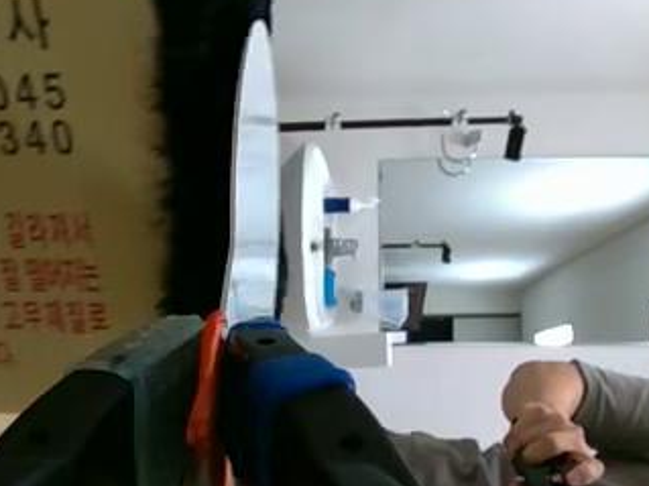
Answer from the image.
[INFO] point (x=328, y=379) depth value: 0.10 m
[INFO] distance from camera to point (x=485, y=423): 2.42 m
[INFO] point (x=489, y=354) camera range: 2.47 m
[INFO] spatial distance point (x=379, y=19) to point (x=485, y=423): 1.22 m
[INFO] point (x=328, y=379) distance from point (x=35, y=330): 0.08 m
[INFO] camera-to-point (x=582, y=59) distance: 2.35 m
